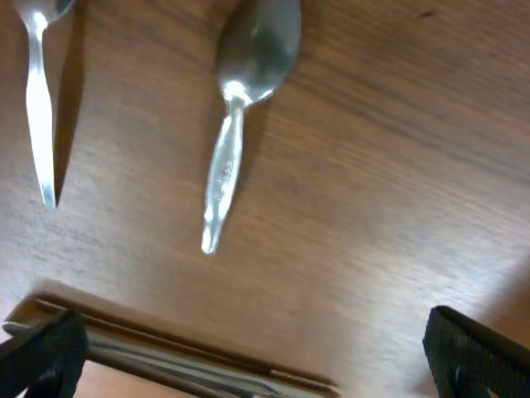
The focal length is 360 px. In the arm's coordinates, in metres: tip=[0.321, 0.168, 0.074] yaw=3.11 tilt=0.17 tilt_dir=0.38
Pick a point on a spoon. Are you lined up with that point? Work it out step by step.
Spoon: pixel (258, 44)
Going straight down, the gripper lands at: (286, 184)
Offset right in the picture ≈ -0.011 m
Offset up in the picture ≈ 0.061 m
Picture right, in the arm's axes = (cos(yaw), sin(yaw)) = (cos(3.11), sin(3.11)) = (-1.000, 0.032)
Picture up, in the arm's axes = (-sin(yaw), cos(yaw)) = (-0.032, -1.000)
Move = offset right * picture right + offset up * picture up = -0.011 * (-1.000, 0.032) + 0.061 * (-0.032, -1.000) = (0.009, -0.061) m
Target = tip + move = (0.321, 0.168) + (0.009, -0.061) = (0.330, 0.107) m
Length of the move = sqrt(0.009^2 + (-0.061)^2) = 0.062 m
Lined up (within 0.02 m)? 0.062 >= 0.02, so no
